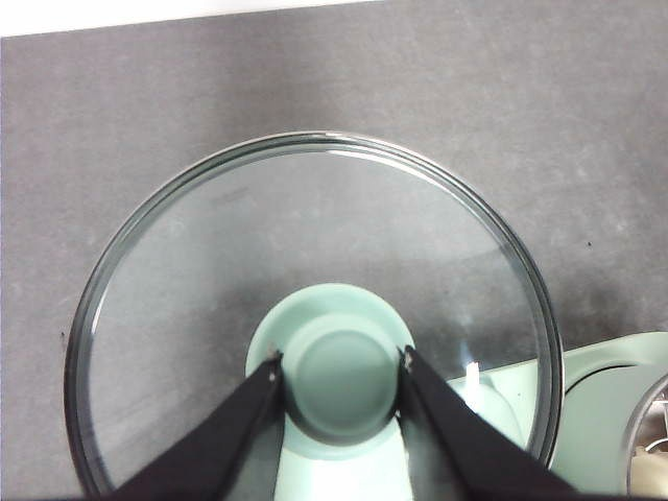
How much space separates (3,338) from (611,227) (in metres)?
0.53

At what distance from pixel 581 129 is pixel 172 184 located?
1.477 feet

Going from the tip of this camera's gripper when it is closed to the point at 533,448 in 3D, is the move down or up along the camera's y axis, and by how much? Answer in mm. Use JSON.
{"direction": "down", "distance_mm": 33}

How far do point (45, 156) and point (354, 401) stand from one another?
1.325ft

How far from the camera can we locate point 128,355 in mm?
352

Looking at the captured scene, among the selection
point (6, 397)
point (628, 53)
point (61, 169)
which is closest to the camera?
point (6, 397)

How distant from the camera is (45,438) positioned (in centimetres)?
34.5

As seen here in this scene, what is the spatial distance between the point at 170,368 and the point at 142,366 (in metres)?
0.02

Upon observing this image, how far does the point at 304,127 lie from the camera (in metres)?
0.44

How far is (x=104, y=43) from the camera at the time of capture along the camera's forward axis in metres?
0.43

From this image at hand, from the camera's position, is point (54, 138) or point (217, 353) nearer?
point (217, 353)

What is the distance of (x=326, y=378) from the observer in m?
0.11

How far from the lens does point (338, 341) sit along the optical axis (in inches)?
4.22

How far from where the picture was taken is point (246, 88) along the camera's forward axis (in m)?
0.44

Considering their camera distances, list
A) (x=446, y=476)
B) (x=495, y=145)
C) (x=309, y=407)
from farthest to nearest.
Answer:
(x=495, y=145) > (x=309, y=407) > (x=446, y=476)

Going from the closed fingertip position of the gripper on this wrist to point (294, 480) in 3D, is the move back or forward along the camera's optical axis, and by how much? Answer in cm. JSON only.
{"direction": "forward", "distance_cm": 3.1}

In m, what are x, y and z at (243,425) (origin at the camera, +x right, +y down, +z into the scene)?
(-0.017, 0.031, 0.084)

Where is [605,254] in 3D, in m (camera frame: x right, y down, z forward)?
(0.247, 0.003, 0.445)

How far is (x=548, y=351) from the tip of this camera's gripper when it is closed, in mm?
72

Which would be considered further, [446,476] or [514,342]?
[514,342]

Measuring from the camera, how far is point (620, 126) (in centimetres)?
48.4

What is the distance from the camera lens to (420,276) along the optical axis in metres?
0.40

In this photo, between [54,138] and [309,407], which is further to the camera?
[54,138]

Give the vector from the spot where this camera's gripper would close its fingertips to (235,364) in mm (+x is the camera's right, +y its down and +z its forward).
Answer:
(-86, 62, 258)

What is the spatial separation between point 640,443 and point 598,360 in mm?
88

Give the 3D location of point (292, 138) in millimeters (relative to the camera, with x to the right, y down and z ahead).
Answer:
(-16, -37, 156)

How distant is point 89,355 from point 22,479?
0.908 ft
